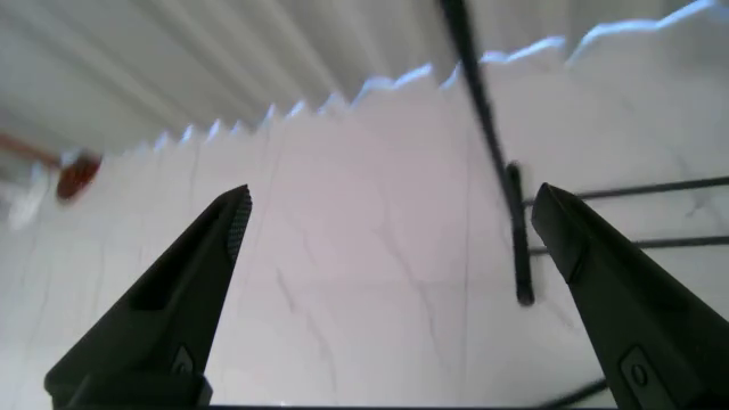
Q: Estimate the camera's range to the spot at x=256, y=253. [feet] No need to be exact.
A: approximately 5 feet
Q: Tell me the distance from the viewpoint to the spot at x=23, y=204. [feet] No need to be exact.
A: approximately 9 feet
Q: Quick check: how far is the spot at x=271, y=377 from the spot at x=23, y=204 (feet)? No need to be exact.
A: approximately 9 feet
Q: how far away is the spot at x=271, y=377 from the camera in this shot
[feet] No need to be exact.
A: approximately 4 feet
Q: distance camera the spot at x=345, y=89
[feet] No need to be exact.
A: approximately 5 feet
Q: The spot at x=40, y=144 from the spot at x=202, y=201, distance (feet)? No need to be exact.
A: approximately 5 feet
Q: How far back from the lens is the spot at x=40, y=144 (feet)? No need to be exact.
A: approximately 8 feet
